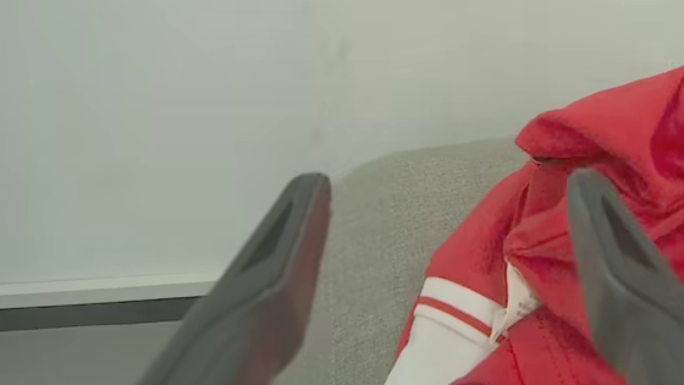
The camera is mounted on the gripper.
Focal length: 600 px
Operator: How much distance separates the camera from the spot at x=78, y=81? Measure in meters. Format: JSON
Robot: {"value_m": 0.549}
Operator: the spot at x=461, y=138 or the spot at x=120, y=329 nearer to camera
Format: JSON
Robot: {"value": "spot at x=461, y=138"}
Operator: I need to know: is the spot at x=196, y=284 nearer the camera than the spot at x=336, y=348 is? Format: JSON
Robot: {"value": false}
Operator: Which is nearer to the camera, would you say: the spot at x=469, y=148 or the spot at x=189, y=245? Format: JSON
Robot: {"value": "spot at x=469, y=148"}
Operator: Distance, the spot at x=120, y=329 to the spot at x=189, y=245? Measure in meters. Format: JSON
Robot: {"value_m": 0.137}
